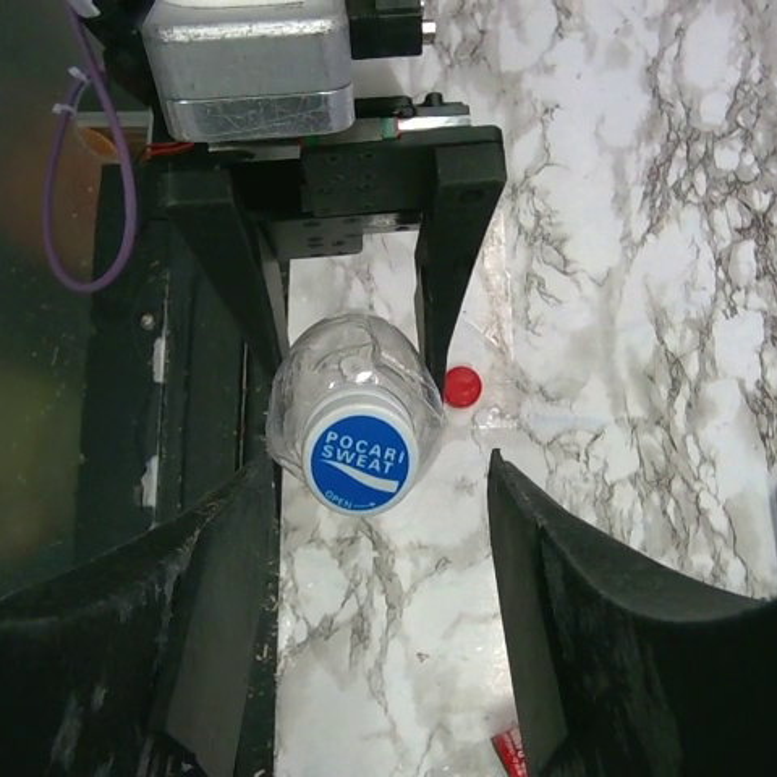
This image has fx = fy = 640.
Along the camera's viewing axis, the red label is 0.43 m out.
Along the camera's viewing axis, the bottle seen at (356, 413) is 0.15 m out.
Measured sideways from the fingers, the position of the red label is 0.07 m to the right.
